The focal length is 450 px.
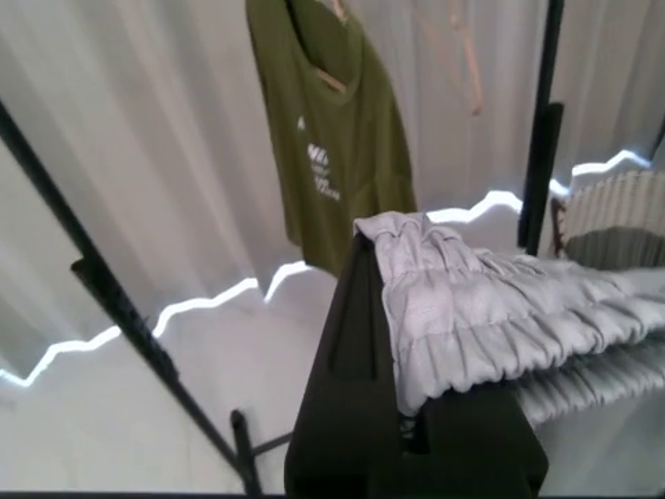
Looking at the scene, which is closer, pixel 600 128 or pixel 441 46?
pixel 441 46

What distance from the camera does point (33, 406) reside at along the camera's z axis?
1348 mm

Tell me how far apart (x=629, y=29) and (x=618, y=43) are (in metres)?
0.047

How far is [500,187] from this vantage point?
1665 millimetres

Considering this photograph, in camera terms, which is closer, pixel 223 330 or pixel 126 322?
pixel 126 322

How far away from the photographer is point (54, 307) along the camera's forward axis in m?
1.390

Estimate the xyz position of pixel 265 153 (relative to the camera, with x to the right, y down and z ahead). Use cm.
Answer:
(-19.3, -27.8, 130.5)

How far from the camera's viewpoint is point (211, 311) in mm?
1520

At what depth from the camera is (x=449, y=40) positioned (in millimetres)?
1255

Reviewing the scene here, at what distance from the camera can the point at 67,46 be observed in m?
1.015

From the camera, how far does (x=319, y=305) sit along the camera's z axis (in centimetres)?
145.3

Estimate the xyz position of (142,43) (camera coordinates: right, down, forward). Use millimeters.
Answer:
(-442, -479, 1054)

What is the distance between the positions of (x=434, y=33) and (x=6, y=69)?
104.5 centimetres

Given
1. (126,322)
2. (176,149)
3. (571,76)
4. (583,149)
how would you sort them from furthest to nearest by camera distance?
(583,149) → (571,76) → (176,149) → (126,322)

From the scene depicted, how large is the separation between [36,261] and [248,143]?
0.679m

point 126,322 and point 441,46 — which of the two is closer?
point 126,322

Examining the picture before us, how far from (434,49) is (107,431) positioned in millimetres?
1396

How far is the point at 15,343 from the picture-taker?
54.69 inches

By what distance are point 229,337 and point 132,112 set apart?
0.704 meters

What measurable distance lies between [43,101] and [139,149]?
0.228 m

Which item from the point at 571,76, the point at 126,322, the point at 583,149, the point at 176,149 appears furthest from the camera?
the point at 583,149

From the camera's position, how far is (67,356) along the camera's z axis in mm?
1459

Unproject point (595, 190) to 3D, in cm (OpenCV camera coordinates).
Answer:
(60.0, -13.5, 100.4)
